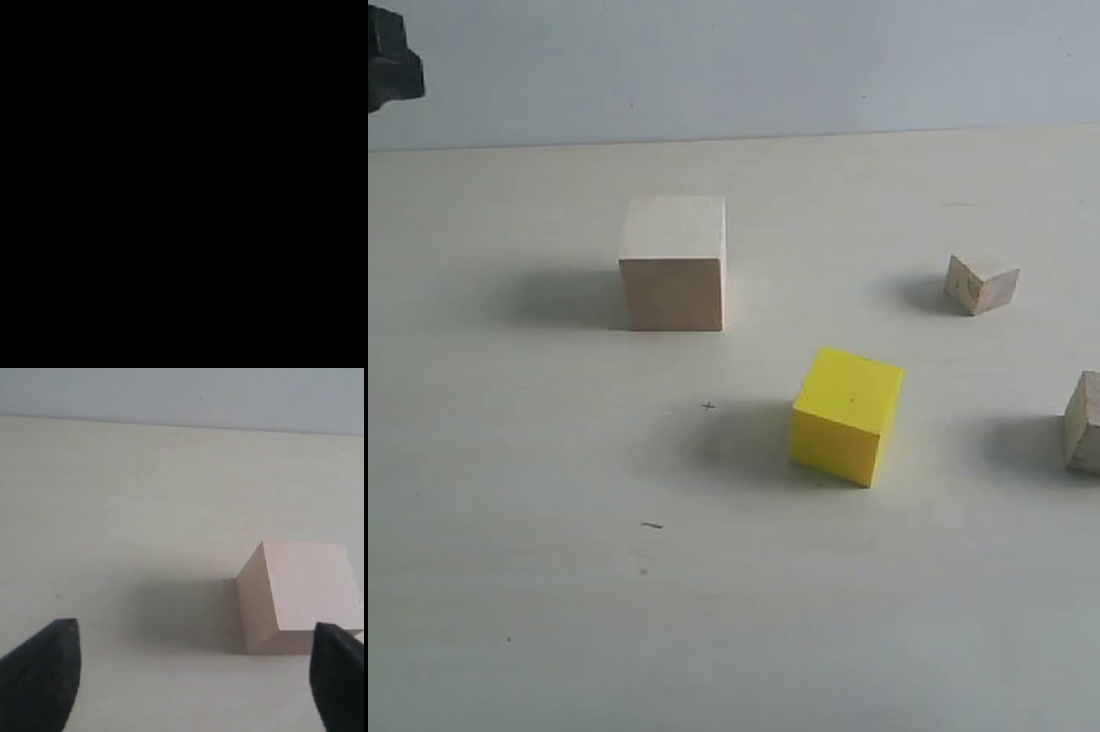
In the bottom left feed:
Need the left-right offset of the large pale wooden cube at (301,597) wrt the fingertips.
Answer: 8.3 cm to the right
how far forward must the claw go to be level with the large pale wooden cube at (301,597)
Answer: 18.7 cm
